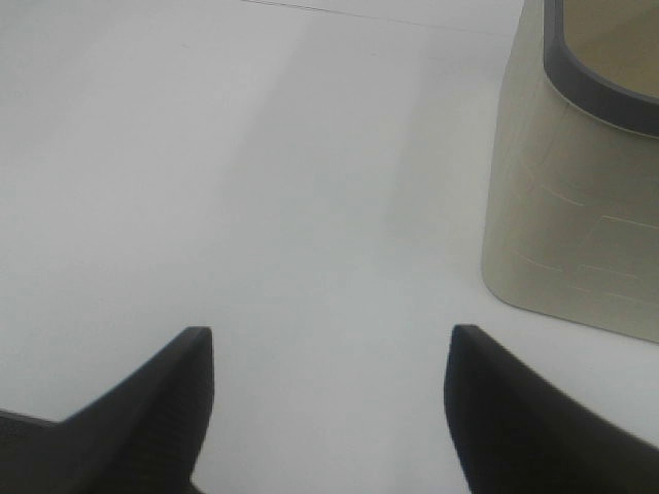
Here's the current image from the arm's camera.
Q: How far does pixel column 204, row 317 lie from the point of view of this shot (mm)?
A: 396 mm.
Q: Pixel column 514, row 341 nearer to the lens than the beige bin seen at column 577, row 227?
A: Nope.
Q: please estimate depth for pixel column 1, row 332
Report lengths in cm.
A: 38.1 cm.
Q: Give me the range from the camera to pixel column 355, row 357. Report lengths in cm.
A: 38.0 cm.
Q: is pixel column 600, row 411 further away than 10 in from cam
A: Yep.
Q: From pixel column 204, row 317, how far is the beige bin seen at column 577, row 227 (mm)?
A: 269 mm.
